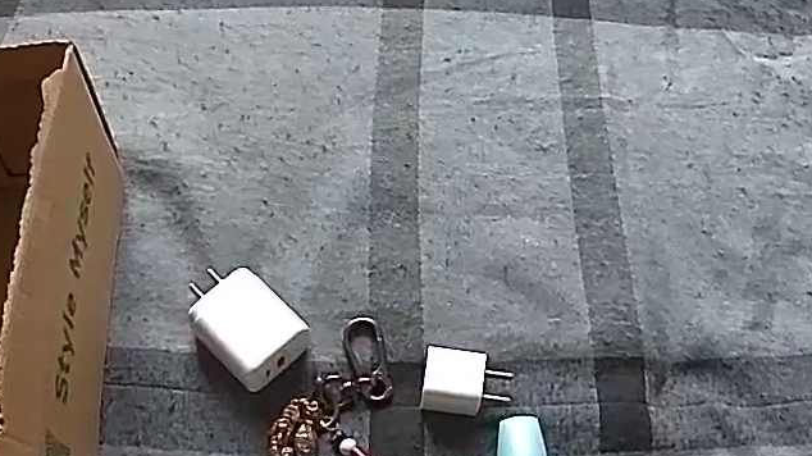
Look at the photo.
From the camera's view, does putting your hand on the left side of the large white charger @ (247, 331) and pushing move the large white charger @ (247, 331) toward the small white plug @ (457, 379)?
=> yes
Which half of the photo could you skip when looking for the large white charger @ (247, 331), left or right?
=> right
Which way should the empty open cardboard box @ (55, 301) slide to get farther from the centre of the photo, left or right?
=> left
